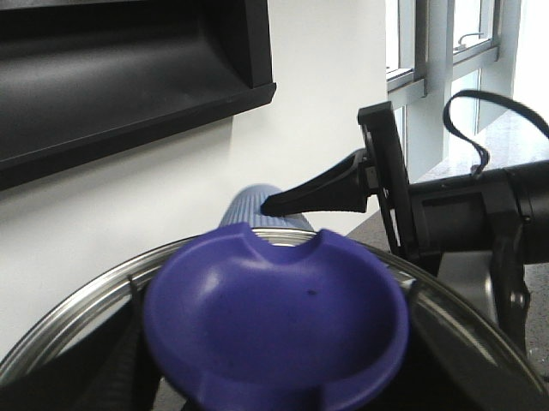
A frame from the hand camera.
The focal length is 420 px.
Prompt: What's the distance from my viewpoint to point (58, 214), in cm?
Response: 39.8

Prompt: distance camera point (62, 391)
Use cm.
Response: 6.2

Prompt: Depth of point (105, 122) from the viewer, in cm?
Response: 35.4

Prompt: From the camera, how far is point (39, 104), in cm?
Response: 32.9

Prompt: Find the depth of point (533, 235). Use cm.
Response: 22.1

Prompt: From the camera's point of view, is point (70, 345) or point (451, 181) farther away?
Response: point (451, 181)

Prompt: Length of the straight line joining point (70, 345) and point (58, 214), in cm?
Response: 28.3

